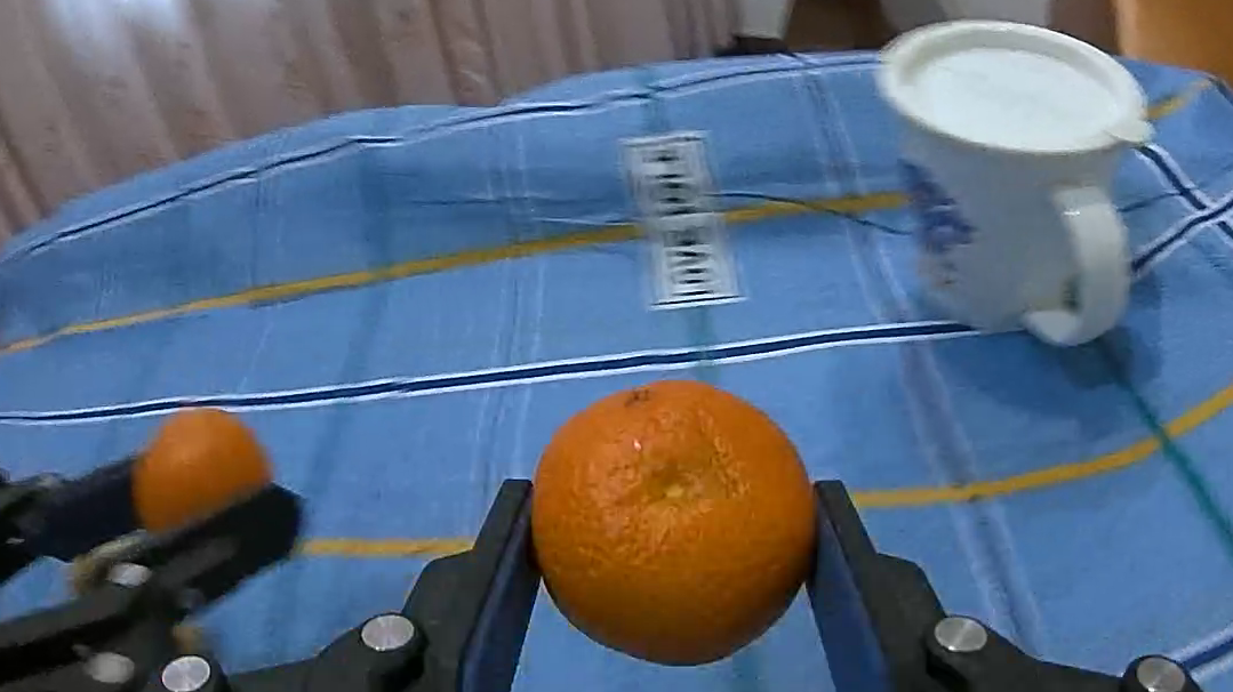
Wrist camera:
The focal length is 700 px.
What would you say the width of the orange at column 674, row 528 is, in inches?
The width of the orange at column 674, row 528 is 1.7 inches.

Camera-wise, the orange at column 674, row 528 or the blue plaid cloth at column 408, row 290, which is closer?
The nearer to the camera, of the orange at column 674, row 528 and the blue plaid cloth at column 408, row 290, is the orange.

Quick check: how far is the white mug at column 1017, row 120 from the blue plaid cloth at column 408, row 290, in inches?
The 3D distance between the white mug at column 1017, row 120 and the blue plaid cloth at column 408, row 290 comes to 11.1 inches.

